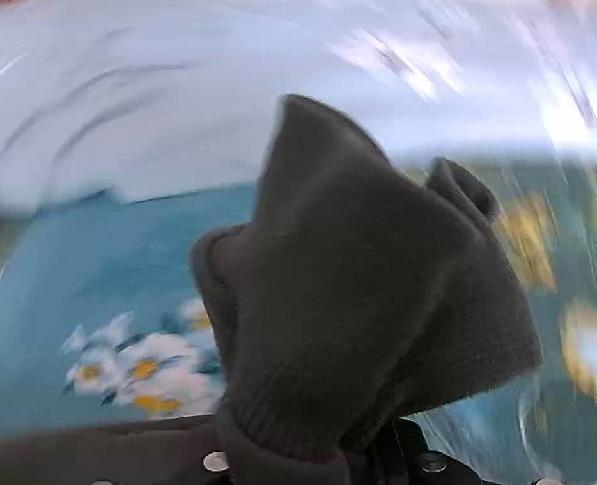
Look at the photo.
The distance between the lens and pixel column 495, row 345 is 8 cm.
Pixel column 39, row 174 sits 49 cm from the camera.
Looking at pixel column 121, row 248 and pixel column 372, row 223, the camera sits closer to pixel column 372, row 223.
